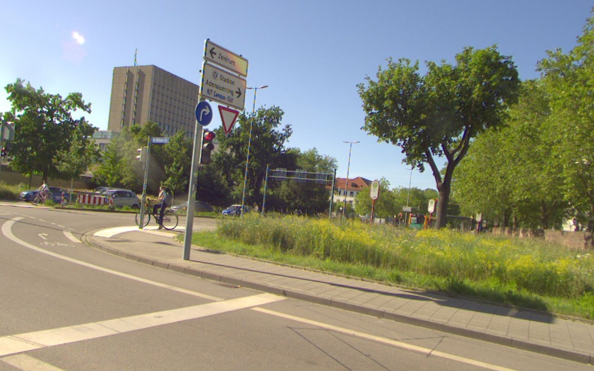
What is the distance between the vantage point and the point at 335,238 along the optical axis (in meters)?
14.5

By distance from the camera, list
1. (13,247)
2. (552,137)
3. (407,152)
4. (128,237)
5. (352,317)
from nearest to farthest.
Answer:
(352,317), (13,247), (128,237), (407,152), (552,137)

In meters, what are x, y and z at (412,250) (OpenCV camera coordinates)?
(3.38, 1.86, 14.81)

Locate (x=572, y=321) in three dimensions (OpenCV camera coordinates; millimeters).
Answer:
(5299, 2566, 10024)

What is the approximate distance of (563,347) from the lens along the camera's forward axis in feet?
25.6

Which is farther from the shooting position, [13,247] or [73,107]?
[73,107]

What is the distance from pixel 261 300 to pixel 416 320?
269 cm

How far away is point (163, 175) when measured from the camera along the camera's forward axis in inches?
2647

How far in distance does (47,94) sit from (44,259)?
51.3m

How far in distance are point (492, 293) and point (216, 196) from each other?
69.5 metres

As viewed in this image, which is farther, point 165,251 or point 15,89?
point 15,89

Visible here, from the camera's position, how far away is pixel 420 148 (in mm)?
26148

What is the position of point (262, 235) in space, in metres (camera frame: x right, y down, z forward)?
(-1.11, 1.51, 15.27)

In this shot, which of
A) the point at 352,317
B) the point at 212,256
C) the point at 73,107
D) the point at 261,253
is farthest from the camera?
the point at 73,107

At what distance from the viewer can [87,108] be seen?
5369 centimetres

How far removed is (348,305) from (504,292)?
14.0ft

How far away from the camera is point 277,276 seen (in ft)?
36.3

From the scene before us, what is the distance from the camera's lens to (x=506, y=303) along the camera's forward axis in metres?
10.7

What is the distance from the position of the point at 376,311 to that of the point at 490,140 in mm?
44724

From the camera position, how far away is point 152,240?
15.6 meters

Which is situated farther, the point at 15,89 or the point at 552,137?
the point at 15,89

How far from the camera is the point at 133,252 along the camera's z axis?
1218cm

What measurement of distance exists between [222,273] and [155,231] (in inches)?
348
